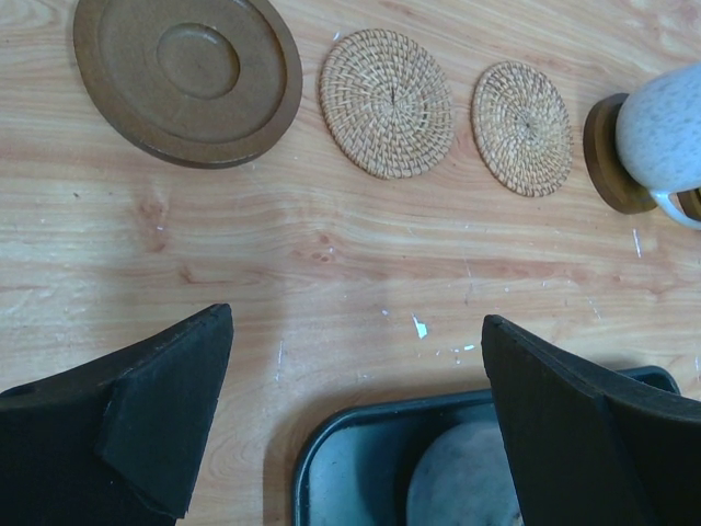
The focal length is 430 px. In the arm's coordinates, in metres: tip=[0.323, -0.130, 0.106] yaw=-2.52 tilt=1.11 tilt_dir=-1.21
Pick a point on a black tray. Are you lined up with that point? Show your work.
Black tray: pixel (356, 462)
Going straight down, the gripper lands at: (279, 326)
Error right in the picture ≈ 0.049 m
Error up in the picture ≈ -0.076 m
Picture right, in the arm's axes = (cos(yaw), sin(yaw)) = (cos(-2.52), sin(-2.52)) = (-0.813, -0.582)
Picture up, in the arm's axes = (-sin(yaw), cos(yaw)) = (0.582, -0.813)
Move = error right × picture right + error up × picture up = 0.049 × (-0.813, -0.582) + (-0.076) × (0.582, -0.813) = (-0.084, 0.033) m
New position = tip + move = (0.323, -0.130) + (-0.084, 0.033) = (0.239, -0.097) m
Distance to move = √((-0.084)² + 0.033²) = 0.090 m
Lined up (within 0.02 m)? 0.090 ≥ 0.02, so no
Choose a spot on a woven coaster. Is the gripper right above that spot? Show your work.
Woven coaster: pixel (383, 88)
Going straight down, the gripper lands at: (279, 326)
Error right in the picture ≈ 0.056 m
Error up in the picture ≈ 0.150 m
Picture right, in the arm's axes = (cos(yaw), sin(yaw)) = (cos(-2.52), sin(-2.52)) = (-0.813, -0.582)
Picture up, in the arm's axes = (-sin(yaw), cos(yaw)) = (0.582, -0.813)
Move = error right × picture right + error up × picture up = 0.056 × (-0.813, -0.582) + 0.150 × (0.582, -0.813) = (0.042, -0.155) m
New position = tip + move = (0.323, -0.130) + (0.042, -0.155) = (0.365, -0.285) m
Distance to move = √(0.042² + (-0.155)²) = 0.161 m
Lined up (within 0.02 m)? 0.161 ≥ 0.02, so no
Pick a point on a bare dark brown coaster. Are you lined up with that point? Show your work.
Bare dark brown coaster: pixel (195, 81)
Going straight down, the gripper lands at: (279, 326)
Error right in the picture ≈ -0.055 m
Error up in the picture ≈ 0.122 m
Picture right, in the arm's axes = (cos(yaw), sin(yaw)) = (cos(-2.52), sin(-2.52)) = (-0.813, -0.582)
Picture up, in the arm's axes = (-sin(yaw), cos(yaw)) = (0.582, -0.813)
Move = error right × picture right + error up × picture up = -0.055 × (-0.813, -0.582) + 0.122 × (0.582, -0.813) = (0.116, -0.067) m
New position = tip + move = (0.323, -0.130) + (0.116, -0.067) = (0.439, -0.197) m
Distance to move = √(0.116² + (-0.067)²) = 0.134 m
Lined up (within 0.02 m)? 0.134 ≥ 0.02, so no
